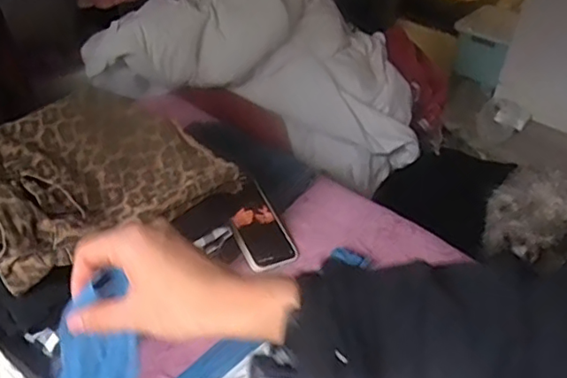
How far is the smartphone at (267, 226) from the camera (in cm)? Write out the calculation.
Opposite edges: (251, 179), (294, 260)
True size across the line of sight ≈ 13.6 cm
Apparent size = √((294 − 251)² + (260 − 179)²) = 92 px
Focal length ≈ 580 px
Distance = focal length × true size / apparent size = 580 × 13.6 / 92 = 85.7 cm
